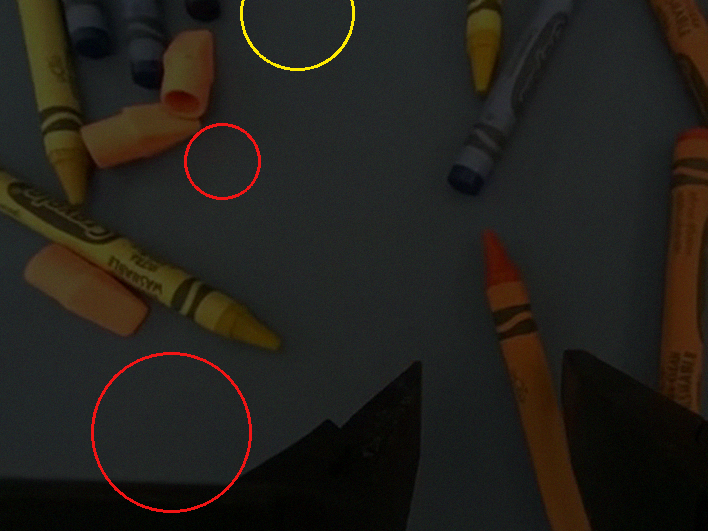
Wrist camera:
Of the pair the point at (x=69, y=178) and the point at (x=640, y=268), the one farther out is the point at (x=69, y=178).
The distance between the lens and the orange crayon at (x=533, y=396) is four inches.
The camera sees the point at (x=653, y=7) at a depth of five inches.
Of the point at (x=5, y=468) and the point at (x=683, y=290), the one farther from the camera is the point at (x=5, y=468).
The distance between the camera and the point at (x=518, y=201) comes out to five inches.
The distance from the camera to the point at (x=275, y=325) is five inches.
